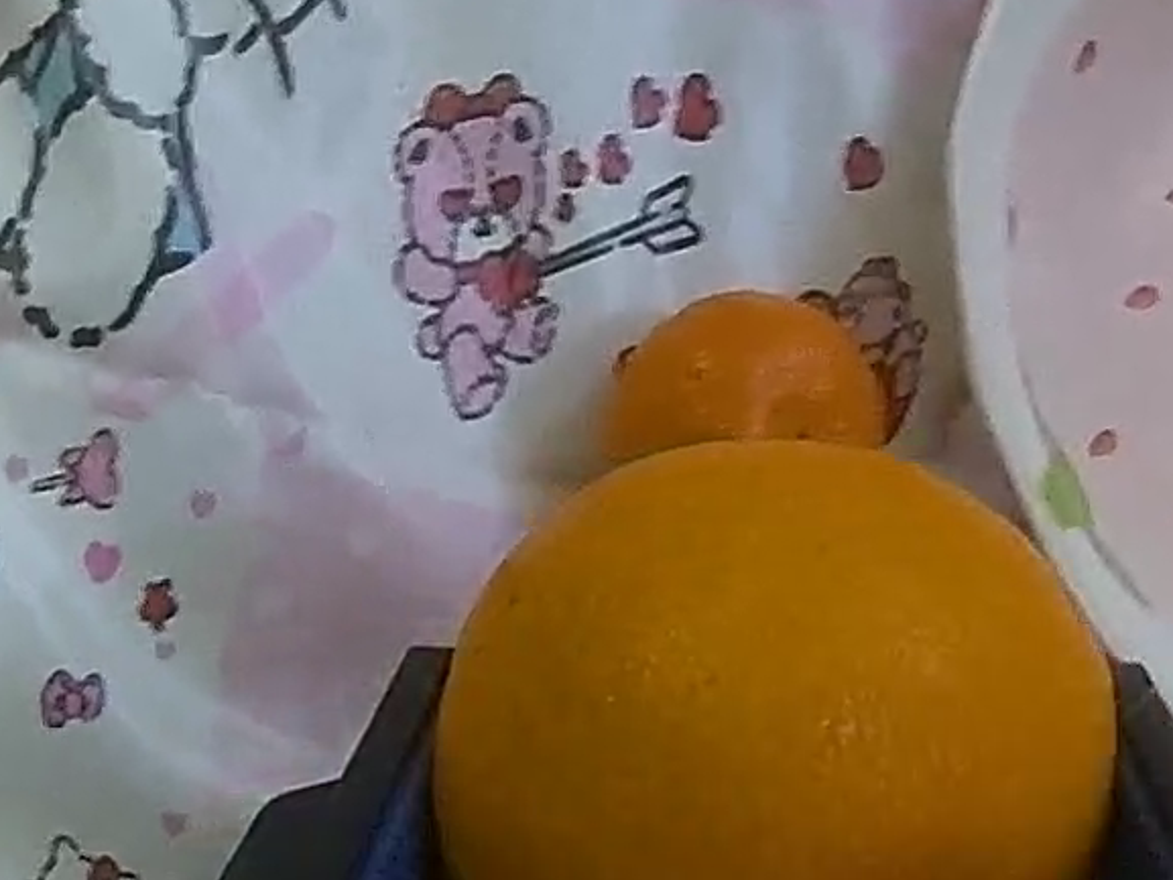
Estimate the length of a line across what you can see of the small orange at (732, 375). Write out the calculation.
True size: about 4.1 cm
Opposite edges: (608, 385), (874, 365)
Size in the image = sqrt((874 - 608)^2 + (385 - 365)^2) = 267 px
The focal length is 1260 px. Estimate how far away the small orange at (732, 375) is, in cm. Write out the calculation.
Depth = focal length * true size / size in the image = 1260 * 4.1 / 267 = 19.3 cm
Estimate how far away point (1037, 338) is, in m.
0.232
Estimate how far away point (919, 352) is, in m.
0.222
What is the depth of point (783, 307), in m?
0.191
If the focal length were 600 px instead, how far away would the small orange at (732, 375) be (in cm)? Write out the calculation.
Depth = focal length * true size / size in the image = 600 * 4.1 / 267 = 9.2 cm
